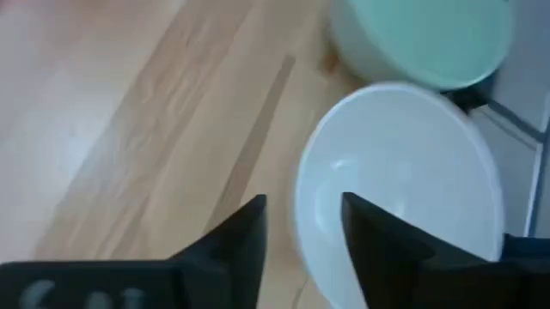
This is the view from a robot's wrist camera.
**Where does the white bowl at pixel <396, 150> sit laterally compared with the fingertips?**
right: 3 inches

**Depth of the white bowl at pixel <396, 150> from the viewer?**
8 inches

